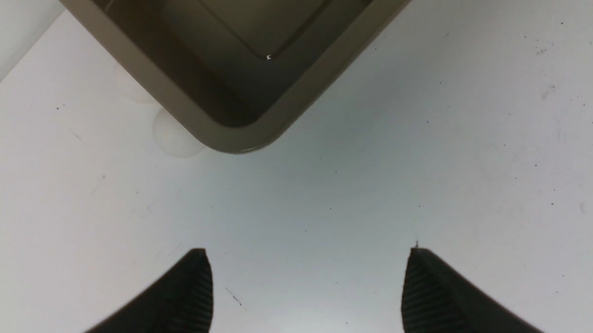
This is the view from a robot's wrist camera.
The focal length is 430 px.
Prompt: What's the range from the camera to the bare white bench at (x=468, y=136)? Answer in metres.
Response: 0.309 m

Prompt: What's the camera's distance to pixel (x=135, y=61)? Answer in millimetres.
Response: 248 mm

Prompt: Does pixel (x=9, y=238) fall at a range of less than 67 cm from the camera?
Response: yes

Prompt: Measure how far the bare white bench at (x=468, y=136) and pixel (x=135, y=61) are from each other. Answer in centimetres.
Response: 22.5 cm

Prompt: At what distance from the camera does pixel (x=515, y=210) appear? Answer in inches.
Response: 11.8 in

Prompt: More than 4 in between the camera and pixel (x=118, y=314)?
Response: no

